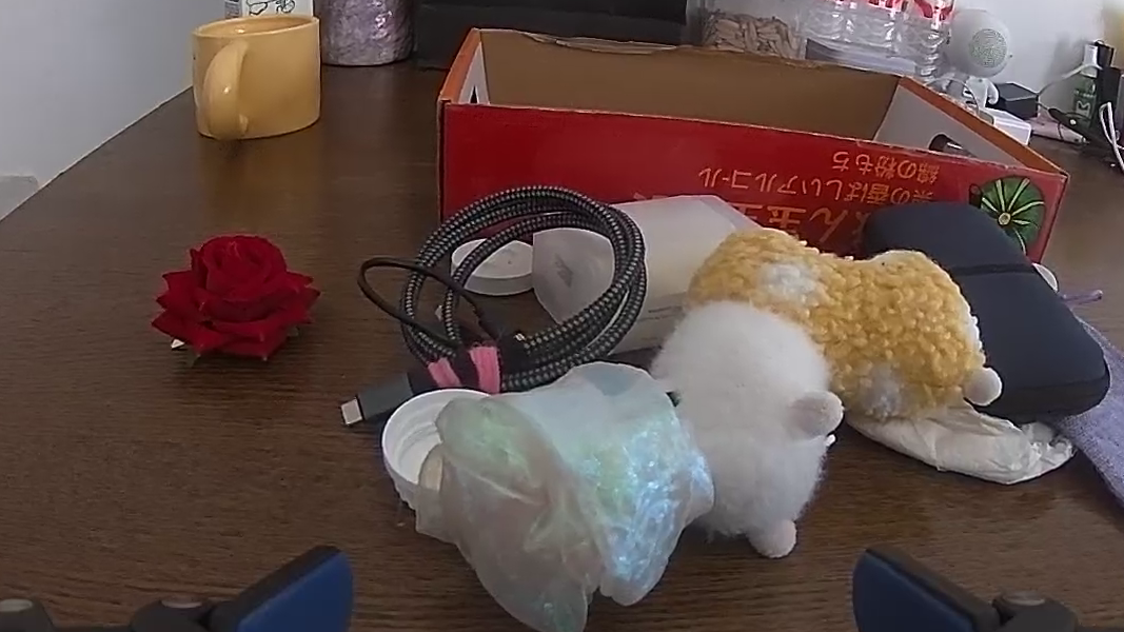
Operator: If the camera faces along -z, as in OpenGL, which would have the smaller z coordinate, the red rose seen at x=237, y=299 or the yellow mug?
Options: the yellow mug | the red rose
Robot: the yellow mug
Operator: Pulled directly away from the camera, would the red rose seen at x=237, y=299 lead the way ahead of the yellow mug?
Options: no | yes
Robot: no
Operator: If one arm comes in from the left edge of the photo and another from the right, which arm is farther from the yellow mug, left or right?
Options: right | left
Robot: right
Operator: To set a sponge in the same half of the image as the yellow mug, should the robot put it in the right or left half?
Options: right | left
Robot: left
